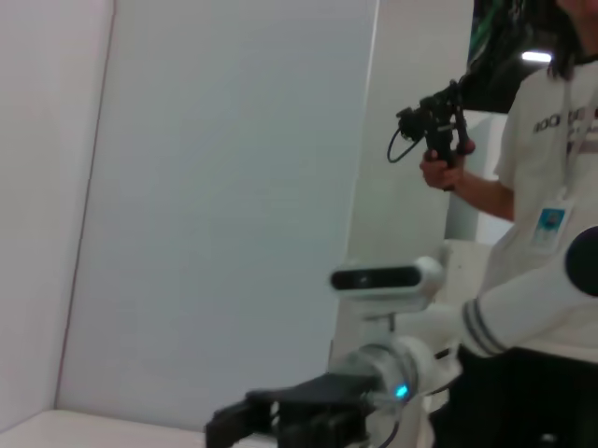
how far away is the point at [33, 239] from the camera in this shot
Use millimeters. Roughly 715 mm.
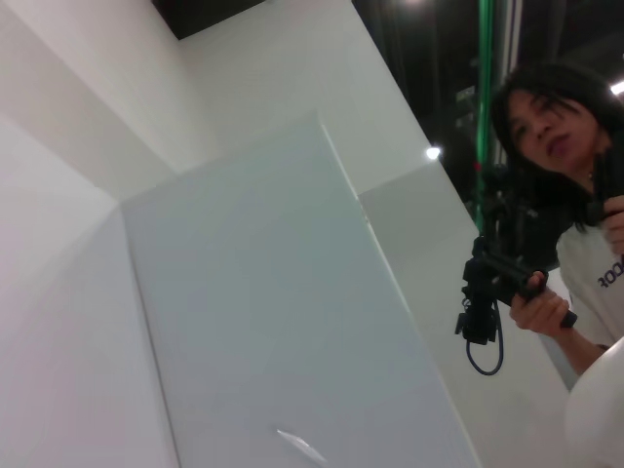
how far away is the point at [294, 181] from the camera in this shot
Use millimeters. Roughly 1005 mm.
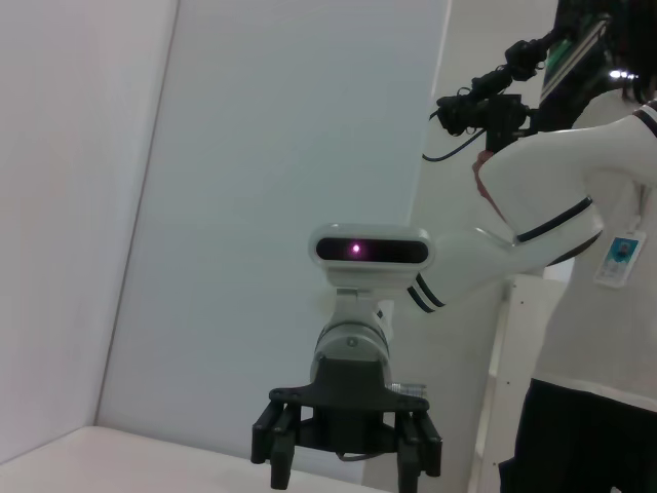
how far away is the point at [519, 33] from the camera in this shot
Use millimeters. Roughly 2016 mm.
